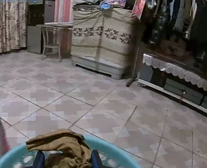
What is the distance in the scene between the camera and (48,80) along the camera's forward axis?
163.8cm

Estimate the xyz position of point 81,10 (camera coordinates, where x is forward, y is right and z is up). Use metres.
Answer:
(1.878, -0.231, 0.948)

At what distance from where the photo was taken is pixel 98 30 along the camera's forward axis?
1.876 meters

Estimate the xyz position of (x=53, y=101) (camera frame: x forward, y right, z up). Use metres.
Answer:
(1.273, -0.407, -0.144)

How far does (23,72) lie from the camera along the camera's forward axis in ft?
5.745

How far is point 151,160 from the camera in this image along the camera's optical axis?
0.892m

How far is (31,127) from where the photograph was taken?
942 mm

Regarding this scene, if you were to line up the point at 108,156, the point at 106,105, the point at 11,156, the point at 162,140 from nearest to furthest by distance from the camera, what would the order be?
the point at 11,156 < the point at 108,156 < the point at 162,140 < the point at 106,105

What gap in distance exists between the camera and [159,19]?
4.910 feet

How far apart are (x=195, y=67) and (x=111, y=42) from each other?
1.151m

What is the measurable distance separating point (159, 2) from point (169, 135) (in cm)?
130.9

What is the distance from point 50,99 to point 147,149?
0.881 meters

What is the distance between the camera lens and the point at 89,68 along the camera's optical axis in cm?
210.0

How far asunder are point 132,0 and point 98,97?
135.8 centimetres

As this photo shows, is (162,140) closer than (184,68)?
Yes

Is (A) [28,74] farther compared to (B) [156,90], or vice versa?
(B) [156,90]

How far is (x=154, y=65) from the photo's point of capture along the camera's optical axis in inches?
70.48
